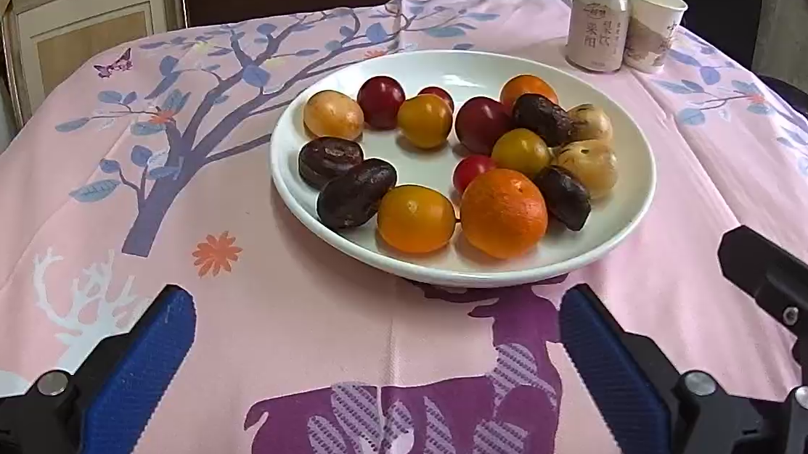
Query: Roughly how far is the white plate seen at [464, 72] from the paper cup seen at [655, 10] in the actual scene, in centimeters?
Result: 22.3 cm
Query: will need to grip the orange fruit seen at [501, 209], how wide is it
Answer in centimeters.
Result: 4.5 cm
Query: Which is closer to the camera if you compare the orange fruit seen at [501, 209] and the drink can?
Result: the orange fruit
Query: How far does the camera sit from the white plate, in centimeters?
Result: 38.4 cm
